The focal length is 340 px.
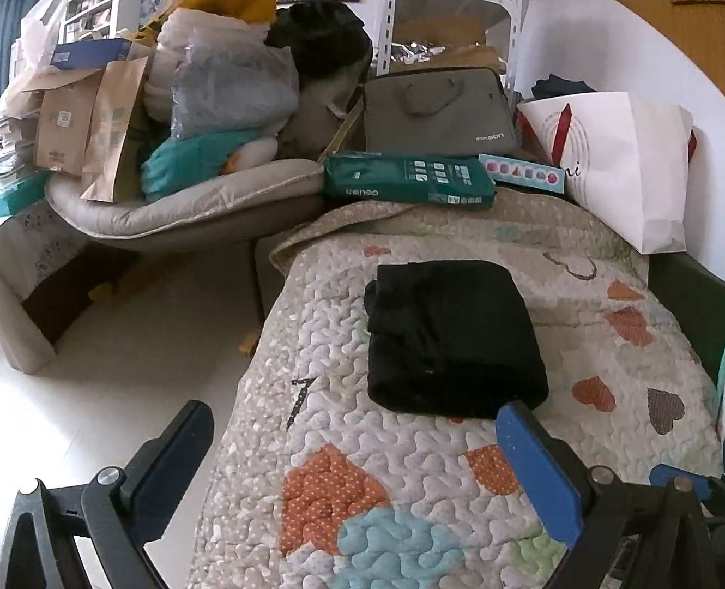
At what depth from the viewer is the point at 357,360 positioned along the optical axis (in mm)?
344

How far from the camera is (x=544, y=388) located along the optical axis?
271 millimetres

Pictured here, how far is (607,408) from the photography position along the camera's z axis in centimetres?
29.7

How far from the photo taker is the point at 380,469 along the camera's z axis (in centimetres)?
24.4

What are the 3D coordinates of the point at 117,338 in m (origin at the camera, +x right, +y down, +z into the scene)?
(-0.727, 0.127, 0.795)

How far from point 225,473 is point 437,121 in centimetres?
84.2

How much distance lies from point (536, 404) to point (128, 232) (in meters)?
0.718

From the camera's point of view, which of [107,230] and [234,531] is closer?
[234,531]

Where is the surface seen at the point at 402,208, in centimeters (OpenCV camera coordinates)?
(7.6, -16.3, 61.7)

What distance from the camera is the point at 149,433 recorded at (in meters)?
0.574

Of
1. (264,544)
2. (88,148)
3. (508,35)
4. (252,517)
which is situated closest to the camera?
(264,544)

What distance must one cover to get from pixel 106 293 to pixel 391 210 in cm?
95.0

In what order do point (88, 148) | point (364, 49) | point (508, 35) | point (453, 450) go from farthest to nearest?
point (364, 49) → point (508, 35) → point (88, 148) → point (453, 450)

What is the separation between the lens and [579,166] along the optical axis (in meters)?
0.584

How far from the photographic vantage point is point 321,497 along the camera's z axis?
0.735 feet

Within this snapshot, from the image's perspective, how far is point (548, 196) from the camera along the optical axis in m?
0.649

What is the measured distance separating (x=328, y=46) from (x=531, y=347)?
3.367 feet

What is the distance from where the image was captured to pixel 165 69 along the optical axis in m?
0.552

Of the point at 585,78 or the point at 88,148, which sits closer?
the point at 88,148

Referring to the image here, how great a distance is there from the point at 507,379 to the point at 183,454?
262 mm

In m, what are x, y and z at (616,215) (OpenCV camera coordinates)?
(0.532, -0.168, 0.539)

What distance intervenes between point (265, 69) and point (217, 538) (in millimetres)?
913

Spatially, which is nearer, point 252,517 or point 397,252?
point 252,517
